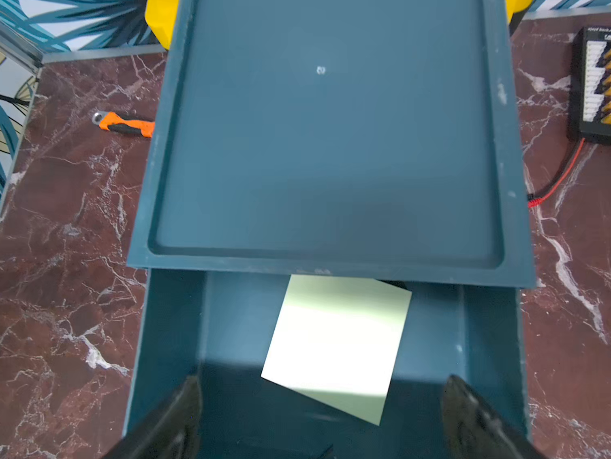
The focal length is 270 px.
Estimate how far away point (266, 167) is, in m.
0.139
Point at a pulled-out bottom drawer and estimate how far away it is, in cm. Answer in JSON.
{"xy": [211, 314], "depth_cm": 19.6}
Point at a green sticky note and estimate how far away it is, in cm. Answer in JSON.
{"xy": [341, 319], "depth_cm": 16.4}
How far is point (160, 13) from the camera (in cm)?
26.2
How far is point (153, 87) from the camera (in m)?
0.451
